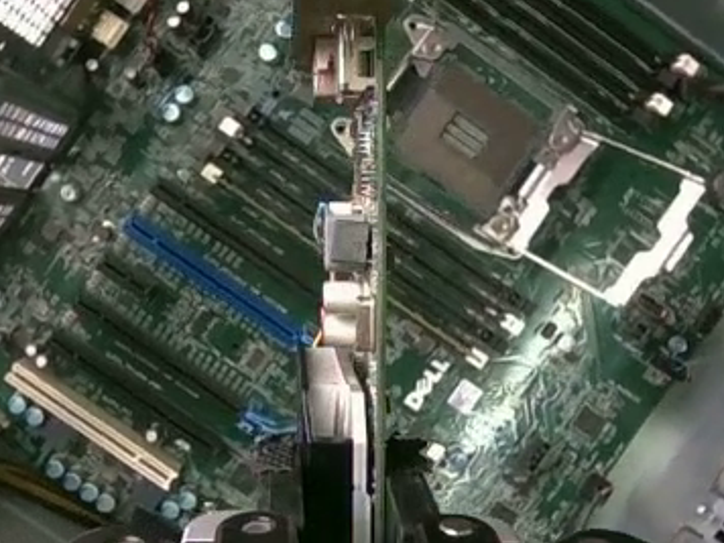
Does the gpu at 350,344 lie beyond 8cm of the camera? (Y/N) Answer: Y.
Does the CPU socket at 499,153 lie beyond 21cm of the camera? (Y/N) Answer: Y.
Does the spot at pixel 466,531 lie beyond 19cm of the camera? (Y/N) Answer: N.
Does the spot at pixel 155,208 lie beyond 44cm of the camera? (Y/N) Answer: N.
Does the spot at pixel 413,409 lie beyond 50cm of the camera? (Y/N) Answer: N.
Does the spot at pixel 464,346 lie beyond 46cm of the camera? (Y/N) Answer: N.
